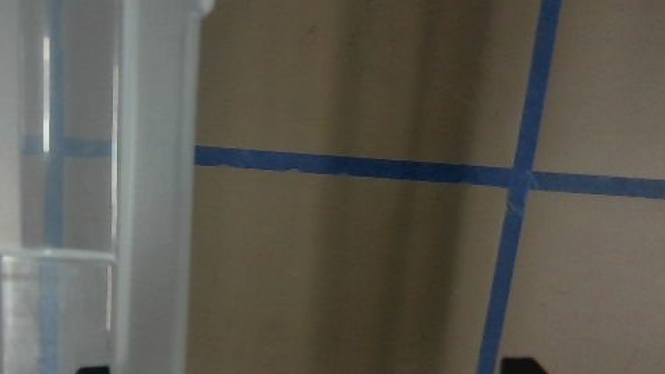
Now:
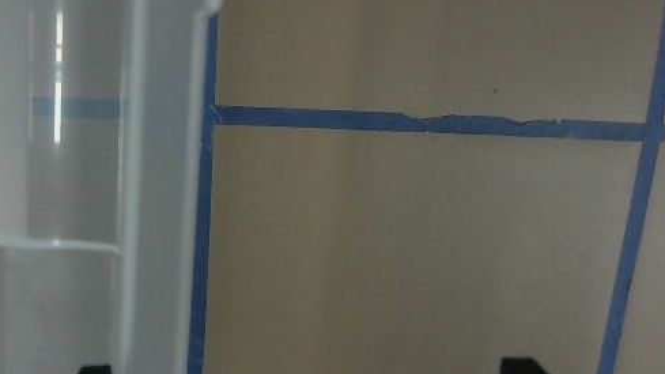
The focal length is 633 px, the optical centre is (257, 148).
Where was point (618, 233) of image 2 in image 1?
out of view
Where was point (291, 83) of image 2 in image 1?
[613, 152]
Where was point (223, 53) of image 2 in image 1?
[549, 120]
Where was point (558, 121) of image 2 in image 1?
out of view
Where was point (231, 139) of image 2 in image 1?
[545, 205]
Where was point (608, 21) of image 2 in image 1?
out of view
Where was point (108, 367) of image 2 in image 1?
on the gripper
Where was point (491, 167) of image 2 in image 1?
out of view
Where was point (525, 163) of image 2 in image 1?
out of view
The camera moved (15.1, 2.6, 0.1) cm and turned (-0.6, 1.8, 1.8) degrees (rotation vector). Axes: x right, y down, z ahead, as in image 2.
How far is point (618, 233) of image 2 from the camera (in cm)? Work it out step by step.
Match in image 1: out of view, so can't triangulate
Estimated depth ≈ 34.9 cm
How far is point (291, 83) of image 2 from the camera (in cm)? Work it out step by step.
Match in image 1: (613, 152)
Lens distortion: small
Without the rotation = (613, 152) rotated by (0.6, -1.8, -1.8) degrees = (587, 135)
Disparity in x = 587 - 291 = 296 px
Pixels from centre = 587 - 257 = 330 px
Depth = (focal length * move right - pixels from centre * move ahead) / disparity = (633 * 15.1 - 330 * 0.1) / 296 = (9558.3 - 33) / 296 = 9525.3 / 296 = 32.2 cm
